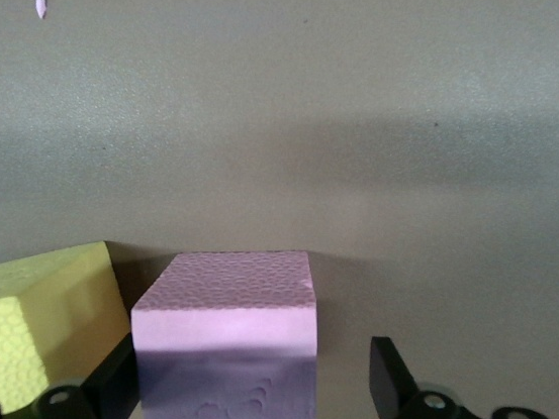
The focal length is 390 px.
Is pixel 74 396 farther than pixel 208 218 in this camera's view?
No

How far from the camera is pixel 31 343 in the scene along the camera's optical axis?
0.124m

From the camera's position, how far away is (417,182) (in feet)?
0.576

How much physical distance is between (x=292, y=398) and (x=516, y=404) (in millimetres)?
138

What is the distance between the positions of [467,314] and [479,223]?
4.5cm

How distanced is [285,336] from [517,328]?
0.429ft

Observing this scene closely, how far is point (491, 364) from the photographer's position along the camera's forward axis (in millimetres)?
192

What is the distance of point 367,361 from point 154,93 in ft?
0.529

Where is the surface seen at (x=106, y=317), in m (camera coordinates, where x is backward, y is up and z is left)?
(-0.170, -0.047, 0.075)

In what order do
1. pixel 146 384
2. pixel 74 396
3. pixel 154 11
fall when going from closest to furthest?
pixel 74 396 → pixel 146 384 → pixel 154 11

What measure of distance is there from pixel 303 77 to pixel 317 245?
0.248ft

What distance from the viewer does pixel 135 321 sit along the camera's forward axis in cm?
12.6

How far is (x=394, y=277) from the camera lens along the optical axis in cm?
18.4

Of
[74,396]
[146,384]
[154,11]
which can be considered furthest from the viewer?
[154,11]

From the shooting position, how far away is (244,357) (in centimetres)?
12.8

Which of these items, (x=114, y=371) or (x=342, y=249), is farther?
(x=342, y=249)

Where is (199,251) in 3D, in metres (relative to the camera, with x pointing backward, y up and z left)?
(-0.184, -0.020, 0.037)

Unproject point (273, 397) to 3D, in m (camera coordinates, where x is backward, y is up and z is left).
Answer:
(-0.130, -0.063, 0.002)

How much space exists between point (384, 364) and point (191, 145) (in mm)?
118

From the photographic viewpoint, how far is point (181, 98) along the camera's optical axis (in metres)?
0.171

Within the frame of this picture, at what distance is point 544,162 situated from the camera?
6.82 inches

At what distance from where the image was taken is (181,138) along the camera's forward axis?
0.174m

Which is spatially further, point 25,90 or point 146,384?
point 25,90
